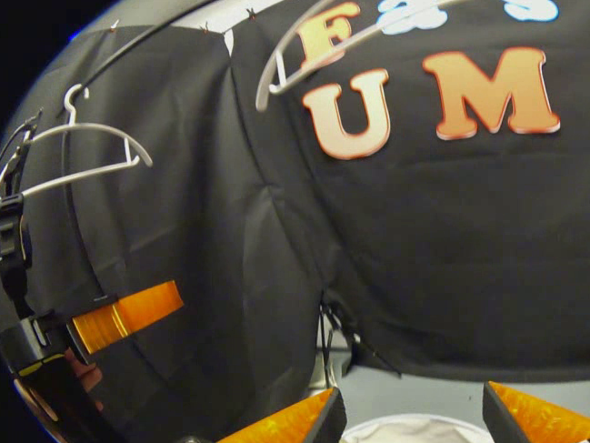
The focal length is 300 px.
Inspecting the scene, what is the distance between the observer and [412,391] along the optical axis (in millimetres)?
925

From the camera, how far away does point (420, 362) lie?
1003 millimetres

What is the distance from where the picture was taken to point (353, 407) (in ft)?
3.134

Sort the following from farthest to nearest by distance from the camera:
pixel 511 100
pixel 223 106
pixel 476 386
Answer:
pixel 223 106 > pixel 476 386 > pixel 511 100

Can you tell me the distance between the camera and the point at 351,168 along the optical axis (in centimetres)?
100.8

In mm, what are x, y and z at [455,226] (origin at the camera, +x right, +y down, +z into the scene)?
(496, 8, 803)

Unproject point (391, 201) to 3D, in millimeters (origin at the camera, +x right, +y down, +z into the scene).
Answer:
(318, -80, 932)

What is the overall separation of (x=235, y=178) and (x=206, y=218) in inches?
8.21

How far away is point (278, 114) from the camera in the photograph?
1133 millimetres

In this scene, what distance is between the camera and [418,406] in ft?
2.737

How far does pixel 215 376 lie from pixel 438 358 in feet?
2.999

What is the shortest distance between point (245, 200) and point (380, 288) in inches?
26.34

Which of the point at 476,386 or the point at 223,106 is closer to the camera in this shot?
the point at 476,386

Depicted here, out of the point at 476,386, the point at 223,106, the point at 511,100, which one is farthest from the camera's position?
the point at 223,106

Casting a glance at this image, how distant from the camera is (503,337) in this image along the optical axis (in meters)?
0.753

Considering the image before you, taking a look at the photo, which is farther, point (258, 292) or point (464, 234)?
point (258, 292)

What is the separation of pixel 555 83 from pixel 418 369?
1339 mm

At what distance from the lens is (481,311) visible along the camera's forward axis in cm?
79.3

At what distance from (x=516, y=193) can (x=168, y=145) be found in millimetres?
1216

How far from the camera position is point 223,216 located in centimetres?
112.8

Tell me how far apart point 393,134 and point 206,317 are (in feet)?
3.225

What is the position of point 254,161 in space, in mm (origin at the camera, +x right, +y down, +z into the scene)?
(-188, -287, 1226)

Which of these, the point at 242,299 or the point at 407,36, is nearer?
the point at 407,36
